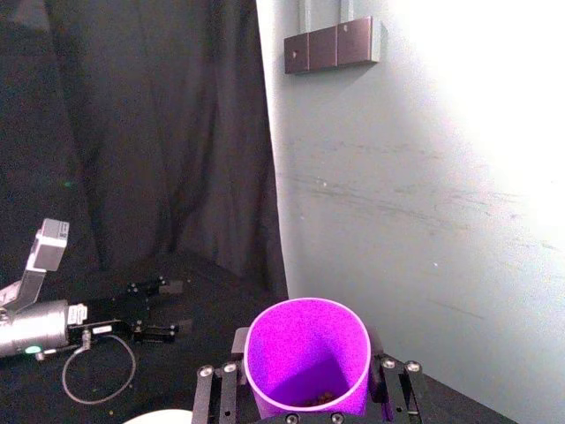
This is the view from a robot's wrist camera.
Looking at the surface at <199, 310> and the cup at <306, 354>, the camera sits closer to the cup at <306, 354>.
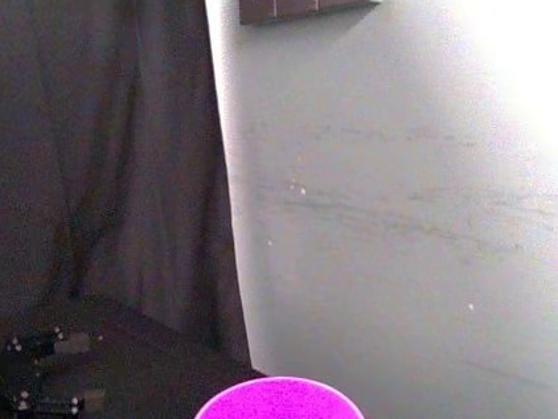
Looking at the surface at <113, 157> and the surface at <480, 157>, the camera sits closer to the surface at <480, 157>.
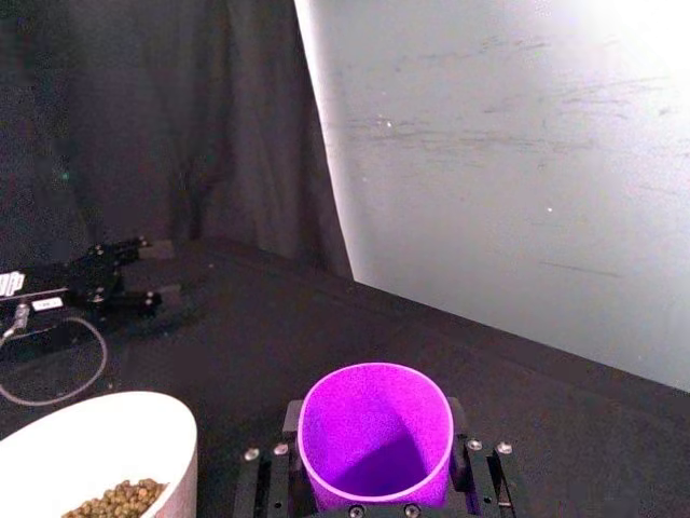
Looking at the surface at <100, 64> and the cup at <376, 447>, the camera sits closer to the cup at <376, 447>.
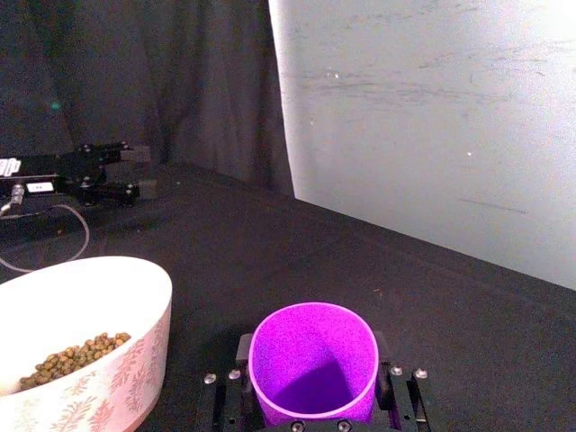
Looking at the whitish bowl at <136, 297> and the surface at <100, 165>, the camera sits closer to the whitish bowl at <136, 297>.
